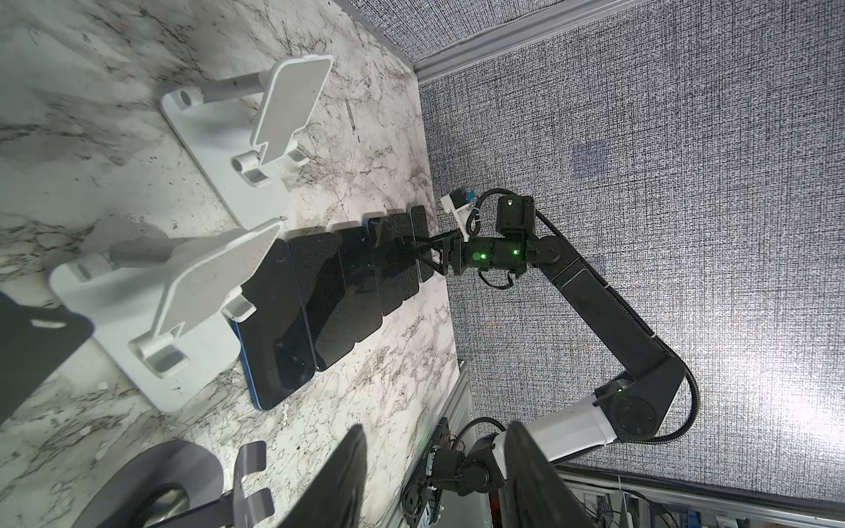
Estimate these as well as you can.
**For alignment with the white stand located at 265,141, how should the TCP move sideways and vertically in the tool frame?**
12.7cm left / 6.9cm up

**How far forward of the tool tip is the white stand located at 265,141, along the tool axis?**
Approx. 18.5cm

